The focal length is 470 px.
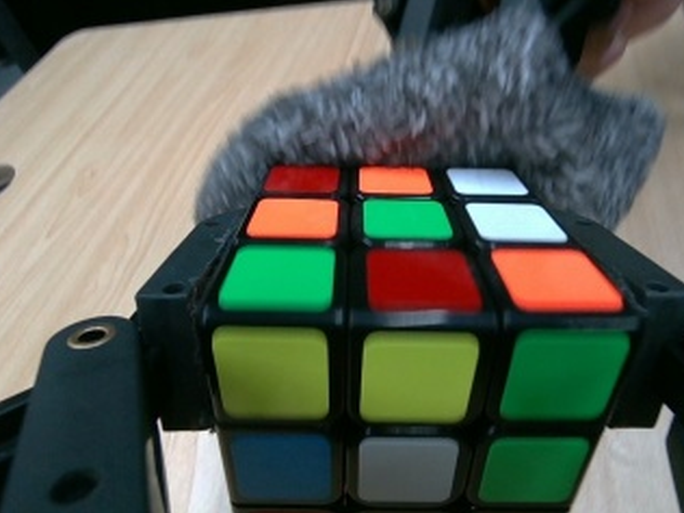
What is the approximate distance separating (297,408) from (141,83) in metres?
0.443

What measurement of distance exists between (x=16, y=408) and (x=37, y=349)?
0.227 metres

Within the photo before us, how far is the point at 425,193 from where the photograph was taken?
0.094 meters

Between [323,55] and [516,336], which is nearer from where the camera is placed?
[516,336]

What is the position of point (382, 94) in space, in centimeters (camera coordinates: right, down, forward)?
(1.0, -3.9, 11.2)

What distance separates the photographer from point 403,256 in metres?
0.076

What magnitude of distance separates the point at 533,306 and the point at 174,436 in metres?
0.195

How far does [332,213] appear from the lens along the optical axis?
87 millimetres

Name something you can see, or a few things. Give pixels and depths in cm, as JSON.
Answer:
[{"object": "grey mound", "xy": [444, 115], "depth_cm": 11.0}, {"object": "cube", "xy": [418, 343], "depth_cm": 6.5}]

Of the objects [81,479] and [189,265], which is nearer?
[81,479]

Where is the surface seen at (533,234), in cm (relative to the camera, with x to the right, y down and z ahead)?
(3.4, -0.4, 8.1)

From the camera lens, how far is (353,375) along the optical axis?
2.67 inches

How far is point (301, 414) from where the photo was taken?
0.072m

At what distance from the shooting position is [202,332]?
66mm

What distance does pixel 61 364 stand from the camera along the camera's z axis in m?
0.068

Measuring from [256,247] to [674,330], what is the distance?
69 millimetres

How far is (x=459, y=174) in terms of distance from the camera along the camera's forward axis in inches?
4.13

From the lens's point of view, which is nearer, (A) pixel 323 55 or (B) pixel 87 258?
(B) pixel 87 258
